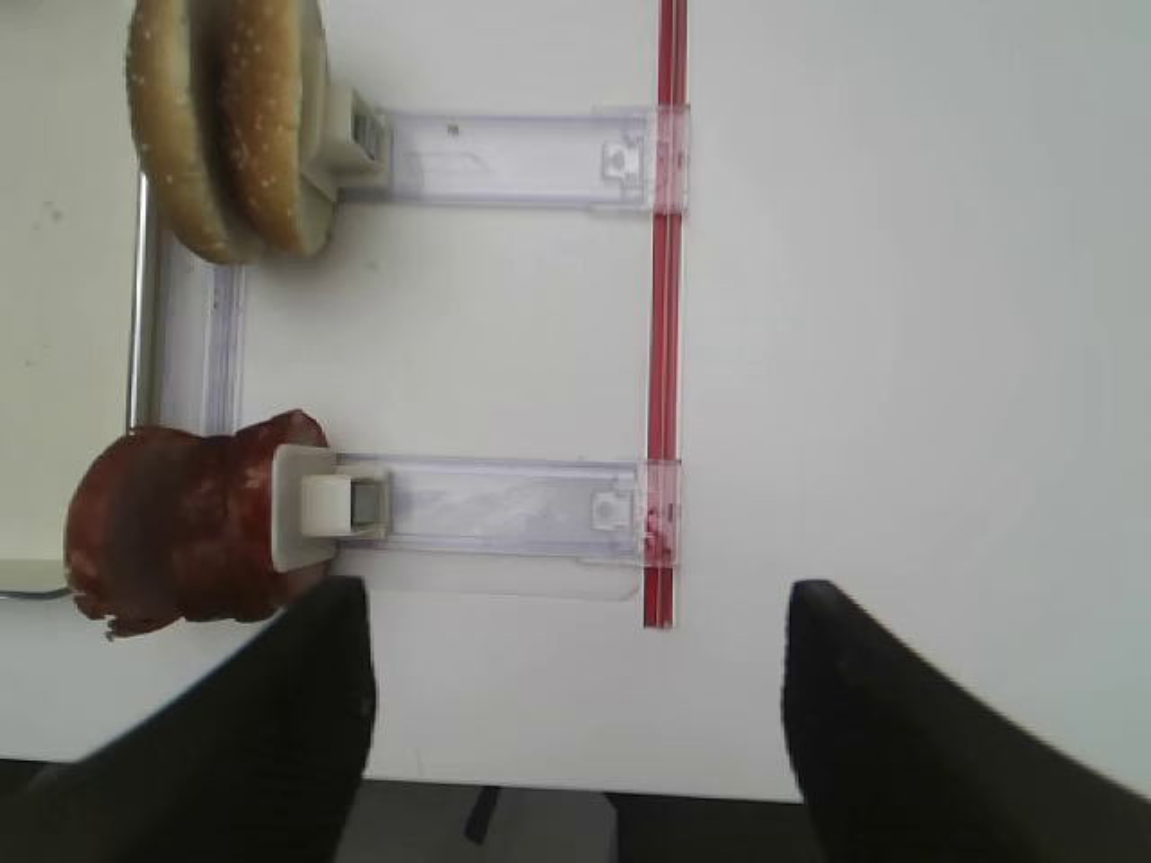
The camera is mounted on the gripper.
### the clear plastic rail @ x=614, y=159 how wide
About 3.3 centimetres

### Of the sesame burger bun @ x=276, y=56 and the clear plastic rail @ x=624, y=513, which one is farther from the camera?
The clear plastic rail

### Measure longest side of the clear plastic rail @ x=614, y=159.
About 11.4 centimetres

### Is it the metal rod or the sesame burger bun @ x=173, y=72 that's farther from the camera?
The metal rod

